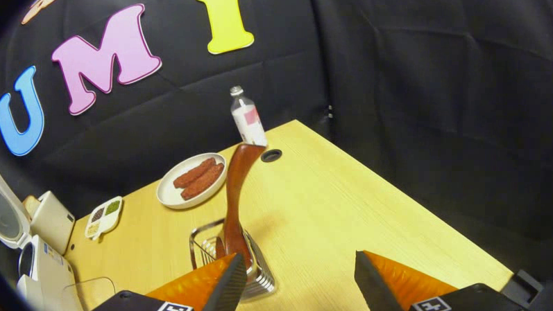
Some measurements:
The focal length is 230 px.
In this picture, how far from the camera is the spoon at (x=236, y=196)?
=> Around 240 millimetres.
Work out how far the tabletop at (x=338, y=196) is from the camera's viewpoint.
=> It's roughly 381 millimetres from the lens.
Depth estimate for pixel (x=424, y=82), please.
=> Maybe 528 millimetres.
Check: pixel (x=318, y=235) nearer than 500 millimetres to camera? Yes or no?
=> Yes
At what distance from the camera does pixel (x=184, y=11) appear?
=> About 525 millimetres.
